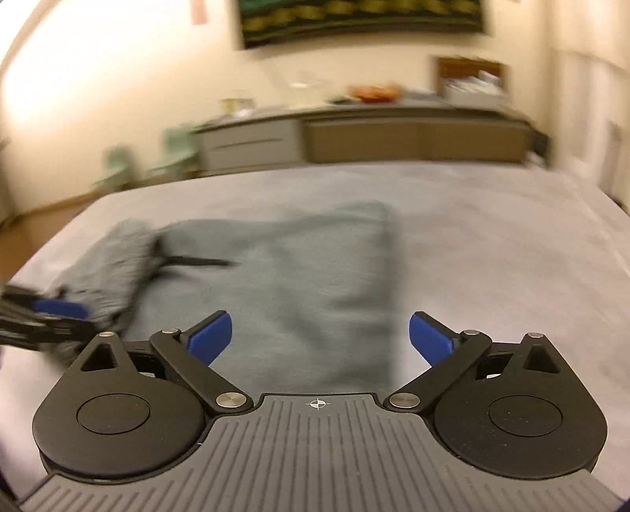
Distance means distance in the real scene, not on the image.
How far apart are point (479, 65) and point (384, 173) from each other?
154.5 cm

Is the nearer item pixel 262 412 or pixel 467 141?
pixel 262 412

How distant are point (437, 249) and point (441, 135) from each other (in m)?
1.237

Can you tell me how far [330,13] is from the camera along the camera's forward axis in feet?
3.910

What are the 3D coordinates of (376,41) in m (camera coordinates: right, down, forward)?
(0.314, -1.231, 1.326)

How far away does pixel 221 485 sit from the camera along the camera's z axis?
38mm

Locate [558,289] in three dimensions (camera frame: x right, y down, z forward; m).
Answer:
(0.203, 0.029, 0.190)

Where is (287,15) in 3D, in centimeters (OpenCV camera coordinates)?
(-19.1, -134.2, 122.0)

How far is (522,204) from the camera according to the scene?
1.000 ft

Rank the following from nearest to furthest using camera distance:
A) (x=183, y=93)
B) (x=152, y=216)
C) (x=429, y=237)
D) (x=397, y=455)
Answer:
1. (x=397, y=455)
2. (x=429, y=237)
3. (x=152, y=216)
4. (x=183, y=93)

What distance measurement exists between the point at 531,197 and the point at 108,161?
2.786m

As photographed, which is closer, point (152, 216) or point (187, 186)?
point (152, 216)

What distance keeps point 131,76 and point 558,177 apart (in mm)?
2500

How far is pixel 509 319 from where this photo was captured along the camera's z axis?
0.609ft

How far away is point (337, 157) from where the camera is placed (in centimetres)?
142.4

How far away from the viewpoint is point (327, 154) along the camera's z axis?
1.421m

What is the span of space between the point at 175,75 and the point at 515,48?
2.235 m

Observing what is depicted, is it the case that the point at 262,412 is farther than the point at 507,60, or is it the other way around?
the point at 507,60

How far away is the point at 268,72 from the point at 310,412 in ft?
6.203

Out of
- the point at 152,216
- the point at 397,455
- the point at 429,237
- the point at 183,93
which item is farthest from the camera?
the point at 183,93

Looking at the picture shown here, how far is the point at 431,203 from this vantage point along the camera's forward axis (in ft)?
1.103

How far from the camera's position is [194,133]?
149.3 cm

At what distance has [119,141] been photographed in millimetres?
1894
